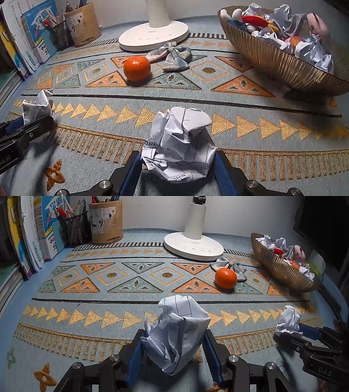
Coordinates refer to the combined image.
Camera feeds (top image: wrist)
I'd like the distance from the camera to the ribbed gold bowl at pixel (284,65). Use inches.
That's 4.7 in.

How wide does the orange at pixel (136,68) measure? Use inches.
Probably around 1.5 in.

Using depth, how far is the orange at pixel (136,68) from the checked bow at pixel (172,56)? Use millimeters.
roughly 68 mm

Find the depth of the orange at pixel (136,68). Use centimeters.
Around 19.3 cm.

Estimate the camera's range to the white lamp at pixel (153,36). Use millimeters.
About 281 mm.

